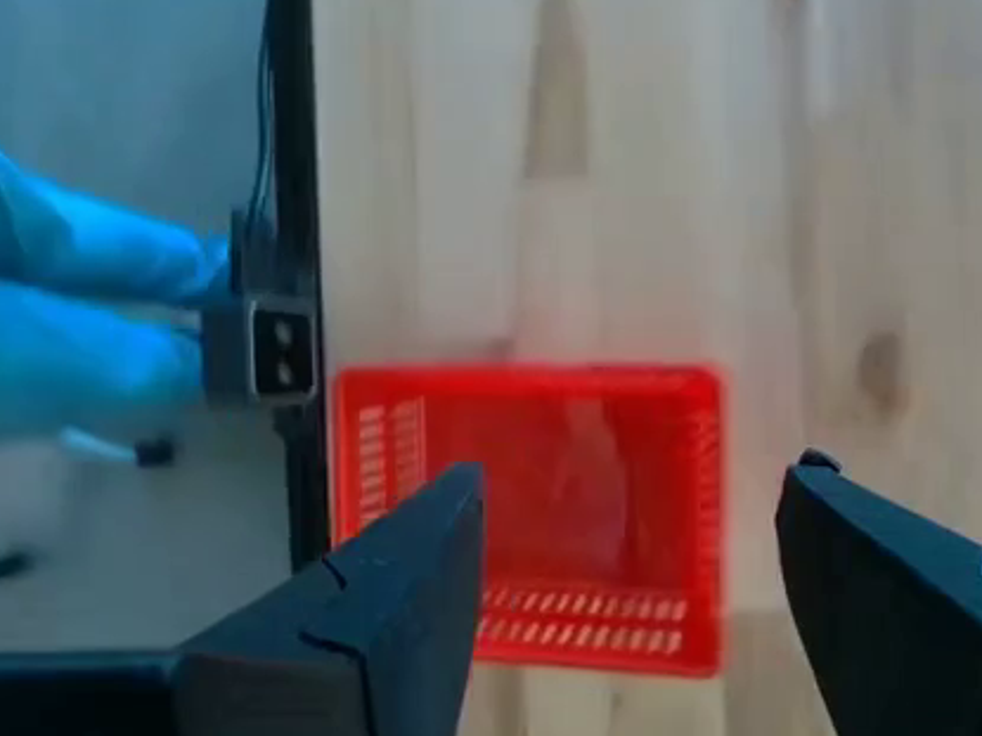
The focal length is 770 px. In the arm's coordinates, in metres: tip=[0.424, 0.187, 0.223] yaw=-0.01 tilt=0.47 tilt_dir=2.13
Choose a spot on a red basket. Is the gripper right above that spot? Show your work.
Red basket: at (592, 438)
Going straight down, the gripper lands at: (727, 417)
Offset right in the image ≈ -0.057 m
Offset up in the image ≈ -0.011 m
Image right, in the arm's axes = (cos(yaw), sin(yaw)) = (cos(-0.01), sin(-0.01)) = (1.000, -0.010)
Image up, in the arm's axes = (-sin(yaw), cos(yaw)) = (0.010, 1.000)
Move = offset right × image right + offset up × image up = -0.057 × (1.000, -0.010) + (-0.011) × (0.010, 1.000) = (-0.057, -0.010) m
Goal = tip + move = (0.424, 0.187) + (-0.057, -0.010) = (0.367, 0.177) m
Distance to move = √((-0.057)² + (-0.010)²) = 0.058 m
Lined up (within 0.02 m)? 0.058 ≥ 0.02, so no
